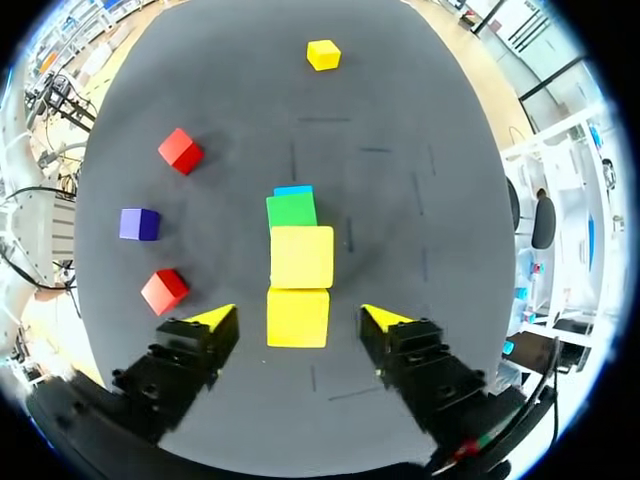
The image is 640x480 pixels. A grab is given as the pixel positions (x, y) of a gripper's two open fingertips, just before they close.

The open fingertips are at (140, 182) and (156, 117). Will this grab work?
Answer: No

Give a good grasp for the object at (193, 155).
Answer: [[161, 180], [212, 133]]

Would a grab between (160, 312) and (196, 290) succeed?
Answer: Yes

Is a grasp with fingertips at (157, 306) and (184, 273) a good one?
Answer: Yes

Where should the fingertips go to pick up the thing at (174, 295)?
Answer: [[151, 272], [188, 313]]

